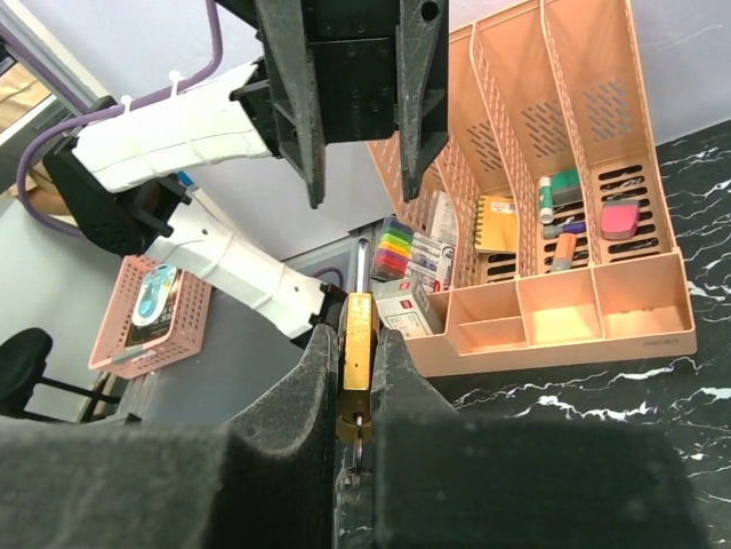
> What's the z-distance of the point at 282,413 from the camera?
3.3 inches.
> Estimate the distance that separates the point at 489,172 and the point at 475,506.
29.7 inches.
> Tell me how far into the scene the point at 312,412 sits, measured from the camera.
3.3 inches.
